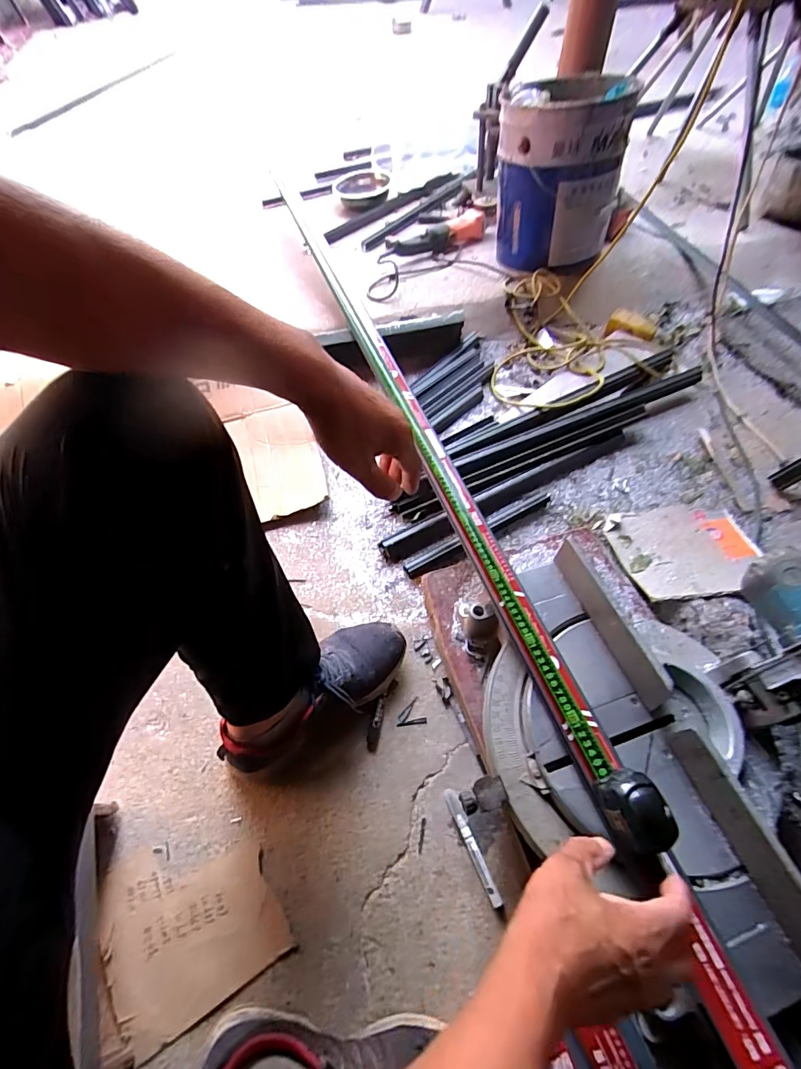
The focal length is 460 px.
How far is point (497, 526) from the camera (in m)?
0.786
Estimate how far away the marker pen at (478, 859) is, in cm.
56.8
